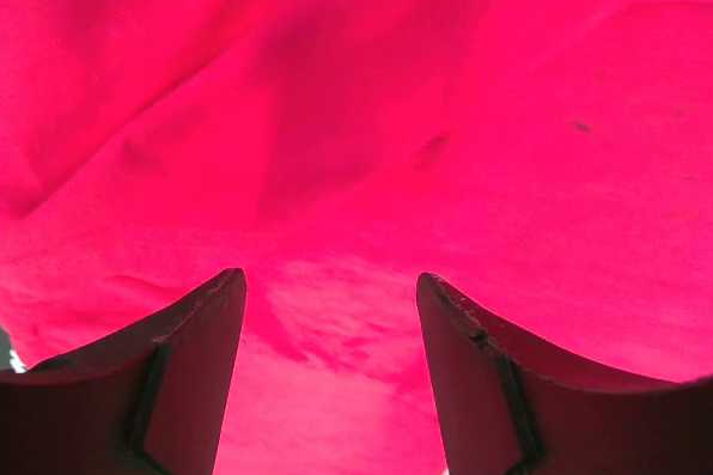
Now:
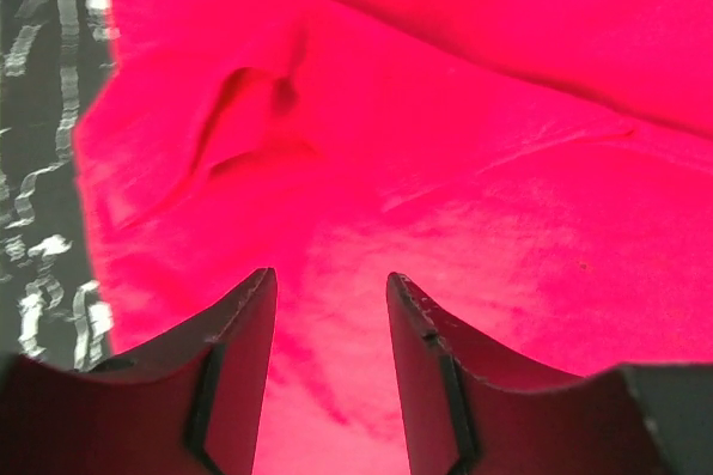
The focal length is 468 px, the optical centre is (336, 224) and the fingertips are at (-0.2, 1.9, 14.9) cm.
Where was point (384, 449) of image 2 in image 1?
[348, 382]
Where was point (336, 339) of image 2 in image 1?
[277, 257]
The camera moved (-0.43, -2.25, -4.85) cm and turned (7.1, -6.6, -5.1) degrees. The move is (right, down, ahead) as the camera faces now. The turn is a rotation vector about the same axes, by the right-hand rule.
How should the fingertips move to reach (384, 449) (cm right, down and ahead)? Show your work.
In image 1: (348, 382)
Lens distortion: small
Without the rotation = (348, 382) rotated by (-7.1, 6.6, 5.1) degrees = (387, 454)
Shift in y = 454 − 449 = 5 px, too small to triangulate
Depth by eye ≈ 25.5 cm
Right of the camera = (x − centre x) × depth / focal length = (384 − 336) × 25.5 / 468 = 2.6 cm
Down from the camera = (y − centre y) × depth / focal length = (449 − 224) × 25.5 / 468 = 12.3 cm
Offset = (right, down, depth) − fingertips = (2.6, 12.3, 25.5) − (-0.2, 1.9, 14.9) = (2.8, 10.4, 10.6) cm
Is that point where the fingertips would close? no
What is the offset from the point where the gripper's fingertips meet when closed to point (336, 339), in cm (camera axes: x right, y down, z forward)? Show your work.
In image 1: (277, 257)
Lens distortion: small
Without the rotation = (277, 257) rotated by (-7.1, 6.6, 5.1) degrees = (325, 313)
Shift in y = 313 − 339 = -26 px
Pixels from centre = 313 − 224 = 89 px
Depth = (focal length × move down − pixels from centre × move ahead) / shift = (468 × (-2.25) − 89 × (-4.85)) / (-26) = (-1053 − (-431.65)) / (-26) = -621.35 / (-26) = 23.9 cm
Right of the camera = (x − centre x) × depth / focal length = (336 − 336) × 23.9 / 468 = 0.0 cm
Down from the camera = (y − centre y) × depth / focal length = (339 − 224) × 23.9 / 468 = 5.9 cm
Offset = (right, down, depth) − fingertips = (0.0, 5.9, 23.9) − (-0.2, 1.9, 14.9) = (0.2, 4.0, 9.0) cm
Is that point where the fingertips would close? no
